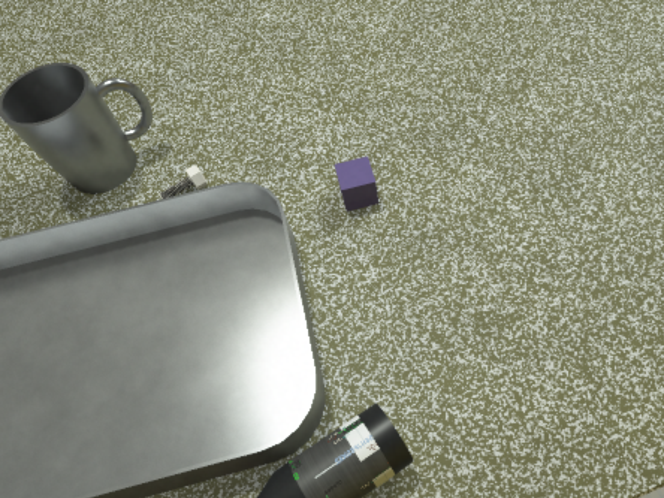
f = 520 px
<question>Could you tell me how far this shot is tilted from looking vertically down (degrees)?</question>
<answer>about 34 deg</answer>
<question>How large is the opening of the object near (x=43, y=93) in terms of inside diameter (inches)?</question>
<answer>about 3 inches</answer>
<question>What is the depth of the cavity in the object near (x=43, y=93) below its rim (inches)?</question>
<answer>about 4 inches</answer>
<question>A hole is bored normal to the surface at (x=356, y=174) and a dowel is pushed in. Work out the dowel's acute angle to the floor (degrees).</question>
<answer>about 90 deg</answer>
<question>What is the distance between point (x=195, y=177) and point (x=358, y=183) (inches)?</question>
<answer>about 6 inches</answer>
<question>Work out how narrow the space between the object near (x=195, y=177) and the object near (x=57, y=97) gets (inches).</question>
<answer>about 2 inches</answer>
